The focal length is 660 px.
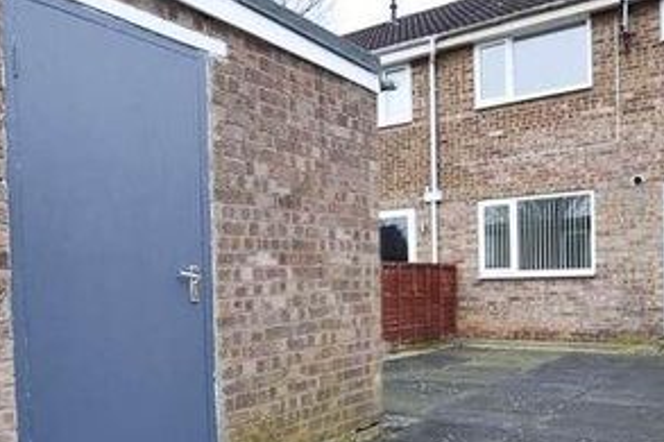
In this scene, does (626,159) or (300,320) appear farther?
(626,159)

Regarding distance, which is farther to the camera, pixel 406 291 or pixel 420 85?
pixel 420 85

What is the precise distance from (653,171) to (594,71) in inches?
77.5

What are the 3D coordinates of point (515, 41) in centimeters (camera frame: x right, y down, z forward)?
(328, -312, 1221)

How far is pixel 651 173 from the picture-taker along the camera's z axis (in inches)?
411

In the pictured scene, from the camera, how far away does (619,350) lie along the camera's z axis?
10006 millimetres

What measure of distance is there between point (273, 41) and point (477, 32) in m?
8.86

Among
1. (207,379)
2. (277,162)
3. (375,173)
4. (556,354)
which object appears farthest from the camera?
(556,354)

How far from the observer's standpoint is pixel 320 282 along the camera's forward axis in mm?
4542

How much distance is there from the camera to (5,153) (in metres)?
2.73

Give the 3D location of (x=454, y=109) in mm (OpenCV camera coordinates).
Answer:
(2303, -2022, 12691)

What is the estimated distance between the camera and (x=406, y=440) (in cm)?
473

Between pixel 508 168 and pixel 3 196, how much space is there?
10.3m

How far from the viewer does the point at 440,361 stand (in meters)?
9.31

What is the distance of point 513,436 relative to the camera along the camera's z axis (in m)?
4.82

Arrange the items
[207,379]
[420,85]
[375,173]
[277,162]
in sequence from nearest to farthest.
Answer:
[207,379] → [277,162] → [375,173] → [420,85]

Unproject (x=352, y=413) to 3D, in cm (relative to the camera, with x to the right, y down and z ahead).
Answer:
(15, 144, 474)

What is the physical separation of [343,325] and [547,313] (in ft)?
24.6

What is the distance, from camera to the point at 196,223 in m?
3.56

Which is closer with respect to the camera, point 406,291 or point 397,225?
point 406,291

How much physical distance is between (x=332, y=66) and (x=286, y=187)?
3.39 feet

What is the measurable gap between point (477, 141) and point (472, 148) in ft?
0.47

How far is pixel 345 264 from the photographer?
4.83 m
